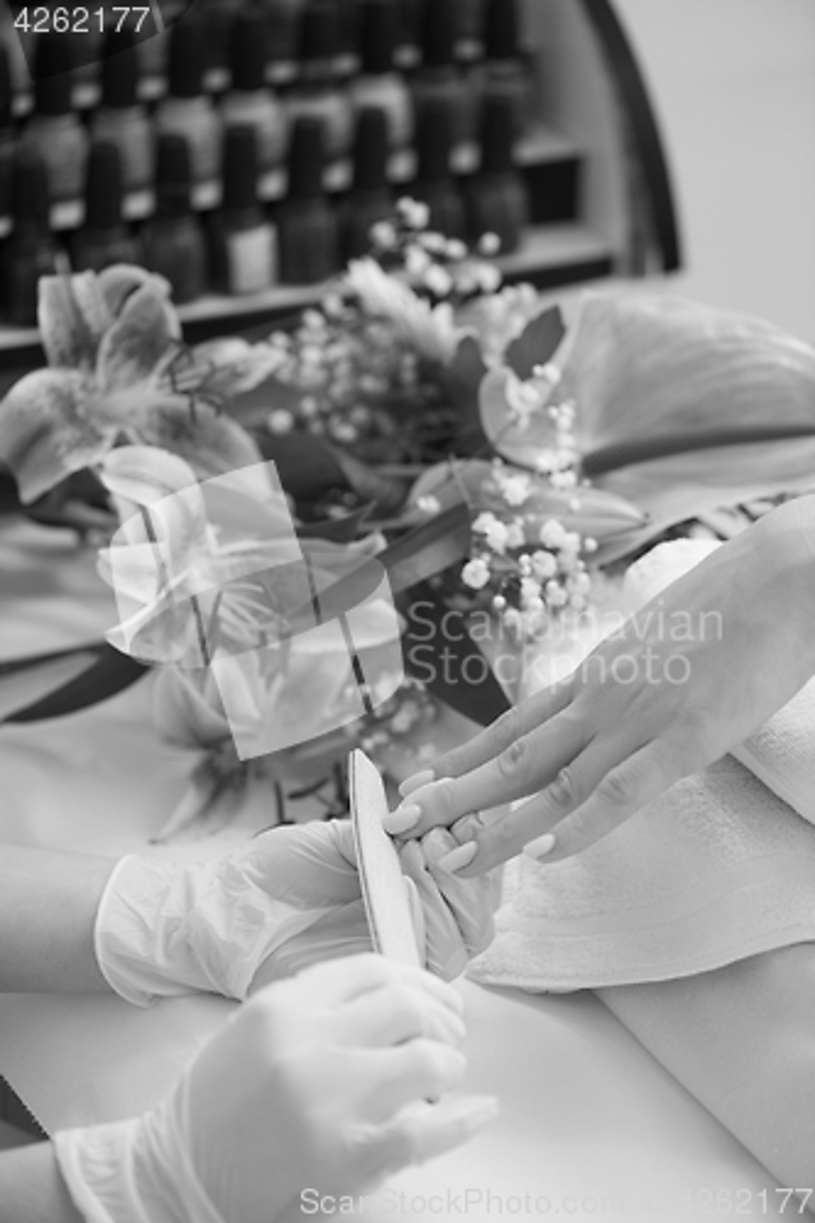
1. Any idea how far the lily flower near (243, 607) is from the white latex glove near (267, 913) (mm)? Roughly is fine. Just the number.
130
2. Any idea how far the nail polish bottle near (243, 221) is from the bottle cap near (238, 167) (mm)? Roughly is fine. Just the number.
32
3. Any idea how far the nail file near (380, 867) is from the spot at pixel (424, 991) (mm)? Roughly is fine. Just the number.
54
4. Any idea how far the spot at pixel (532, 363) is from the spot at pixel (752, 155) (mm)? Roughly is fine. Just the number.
437
